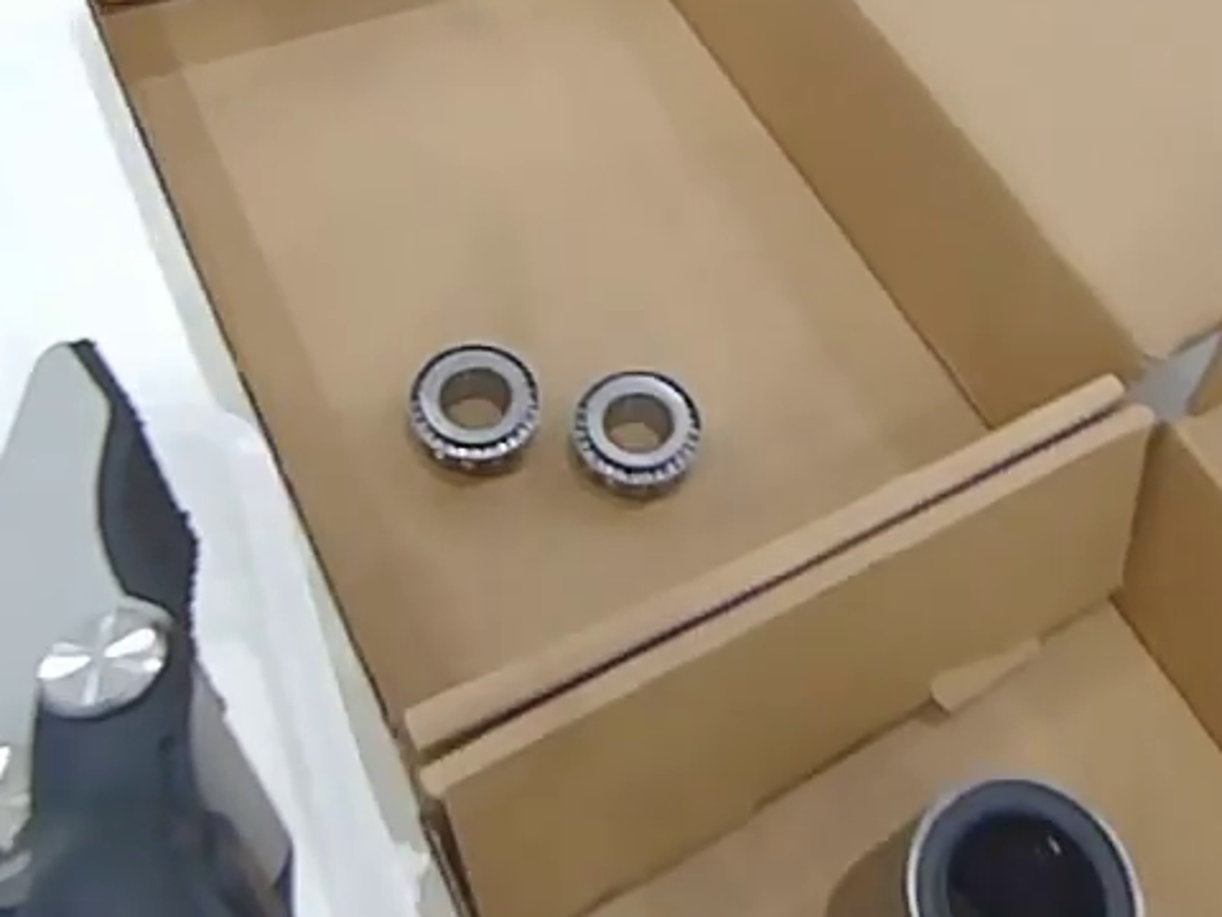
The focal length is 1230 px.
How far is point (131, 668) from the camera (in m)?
0.083
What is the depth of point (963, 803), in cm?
25.5
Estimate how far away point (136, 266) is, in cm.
37.7
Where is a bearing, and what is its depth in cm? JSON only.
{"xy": [472, 401], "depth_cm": 36.7}
